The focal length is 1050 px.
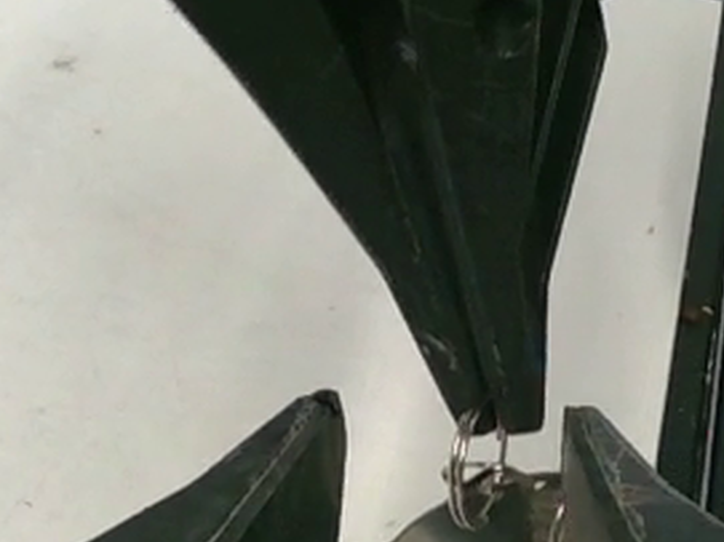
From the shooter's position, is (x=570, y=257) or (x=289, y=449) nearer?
(x=289, y=449)

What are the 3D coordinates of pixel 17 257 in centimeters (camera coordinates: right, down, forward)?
(-14.4, -0.5, 46.2)

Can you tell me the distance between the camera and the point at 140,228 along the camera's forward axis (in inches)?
18.68

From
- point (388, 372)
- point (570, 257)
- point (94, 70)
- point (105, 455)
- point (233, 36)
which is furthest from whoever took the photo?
point (94, 70)

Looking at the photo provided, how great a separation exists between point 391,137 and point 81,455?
11.24 inches

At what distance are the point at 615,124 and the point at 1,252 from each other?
0.296m

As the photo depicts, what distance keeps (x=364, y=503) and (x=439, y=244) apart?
24.6 cm

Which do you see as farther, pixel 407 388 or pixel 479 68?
pixel 407 388

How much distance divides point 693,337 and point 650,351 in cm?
2.2

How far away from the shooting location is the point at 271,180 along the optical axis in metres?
0.495

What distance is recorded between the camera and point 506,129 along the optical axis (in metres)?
0.148

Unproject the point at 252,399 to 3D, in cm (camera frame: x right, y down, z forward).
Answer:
(-4.2, 5.1, 42.1)

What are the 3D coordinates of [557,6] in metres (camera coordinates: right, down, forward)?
(0.033, -0.044, 0.175)

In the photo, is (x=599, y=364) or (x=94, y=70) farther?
(x=94, y=70)

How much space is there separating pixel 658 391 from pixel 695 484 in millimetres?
44

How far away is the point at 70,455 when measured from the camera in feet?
1.322

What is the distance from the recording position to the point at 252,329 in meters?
0.441

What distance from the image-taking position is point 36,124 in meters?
0.512

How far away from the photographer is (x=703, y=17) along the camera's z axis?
23.19 inches

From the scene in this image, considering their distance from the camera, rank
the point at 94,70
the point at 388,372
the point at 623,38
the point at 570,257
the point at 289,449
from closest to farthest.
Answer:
the point at 289,449 < the point at 388,372 < the point at 570,257 < the point at 94,70 < the point at 623,38

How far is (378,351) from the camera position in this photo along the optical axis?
0.436m

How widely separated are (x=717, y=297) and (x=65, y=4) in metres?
0.363

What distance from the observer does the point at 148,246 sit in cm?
46.8
